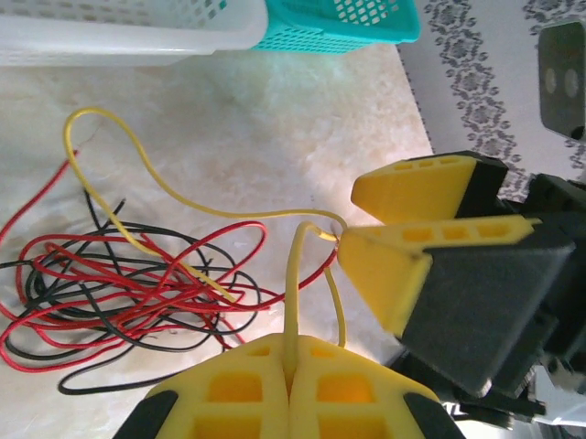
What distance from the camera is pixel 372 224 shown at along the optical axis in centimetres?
49.2

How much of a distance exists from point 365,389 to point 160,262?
0.263 m

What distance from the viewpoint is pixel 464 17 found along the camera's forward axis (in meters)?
0.595

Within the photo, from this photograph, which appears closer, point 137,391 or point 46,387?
point 46,387

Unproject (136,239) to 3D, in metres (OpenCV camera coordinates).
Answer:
(-0.123, 0.014, 0.295)

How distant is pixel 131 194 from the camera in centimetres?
30.1

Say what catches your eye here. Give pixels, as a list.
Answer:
- yellow cable (159, 180)

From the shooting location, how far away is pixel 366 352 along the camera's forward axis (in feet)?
1.449

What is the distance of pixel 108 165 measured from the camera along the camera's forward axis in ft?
0.961

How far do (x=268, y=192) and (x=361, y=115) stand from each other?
218 millimetres

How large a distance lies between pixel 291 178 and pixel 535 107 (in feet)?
1.440

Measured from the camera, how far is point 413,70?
2.234 feet

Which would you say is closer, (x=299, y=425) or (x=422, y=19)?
(x=299, y=425)

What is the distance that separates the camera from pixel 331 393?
72mm

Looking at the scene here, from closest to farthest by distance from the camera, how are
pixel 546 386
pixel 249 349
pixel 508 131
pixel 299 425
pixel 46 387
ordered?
pixel 299 425 < pixel 249 349 < pixel 46 387 < pixel 546 386 < pixel 508 131

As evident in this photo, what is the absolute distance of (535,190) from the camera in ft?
0.503

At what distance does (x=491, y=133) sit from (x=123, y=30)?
2.013 ft

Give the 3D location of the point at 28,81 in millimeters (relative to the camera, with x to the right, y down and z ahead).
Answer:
(-194, -106, 267)
